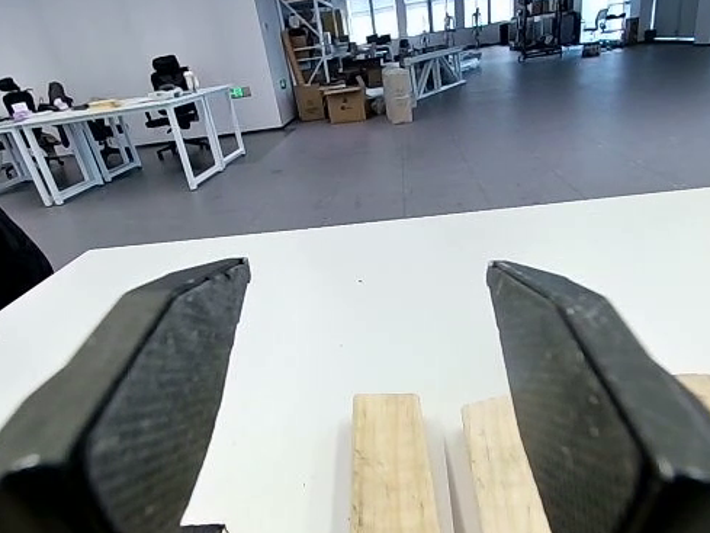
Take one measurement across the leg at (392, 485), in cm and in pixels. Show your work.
Physical span ≈ 3.4 cm
Endpoints: (352, 485), (433, 485)
Span in pixels = 433 − 352 = 81 px
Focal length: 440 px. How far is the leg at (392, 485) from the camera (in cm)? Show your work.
Distance = focal length × physical span / span in pixels = 440 × 3.4 / 81 = 18.5 cm
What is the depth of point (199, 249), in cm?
50.3
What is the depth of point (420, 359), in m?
0.285
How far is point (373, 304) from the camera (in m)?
0.350
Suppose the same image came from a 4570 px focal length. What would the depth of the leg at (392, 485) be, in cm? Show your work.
Distance = focal length × physical span / span in pixels = 4570 × 3.4 / 81 = 191.8 cm
